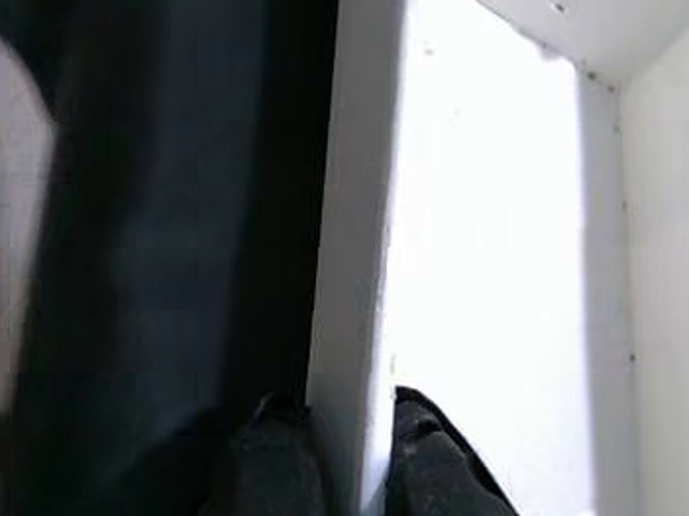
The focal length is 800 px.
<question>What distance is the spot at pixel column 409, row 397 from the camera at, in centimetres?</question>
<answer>That's 9.6 cm.</answer>
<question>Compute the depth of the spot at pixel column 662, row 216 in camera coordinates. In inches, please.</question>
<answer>It's 7.4 in away.</answer>
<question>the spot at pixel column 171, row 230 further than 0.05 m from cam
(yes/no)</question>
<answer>Yes.</answer>
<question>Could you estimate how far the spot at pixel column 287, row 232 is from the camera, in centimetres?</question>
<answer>About 11.8 cm from the camera.</answer>
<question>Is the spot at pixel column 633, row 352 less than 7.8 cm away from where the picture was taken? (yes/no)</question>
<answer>No.</answer>
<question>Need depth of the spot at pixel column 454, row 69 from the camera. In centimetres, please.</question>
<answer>Around 18.3 cm.</answer>
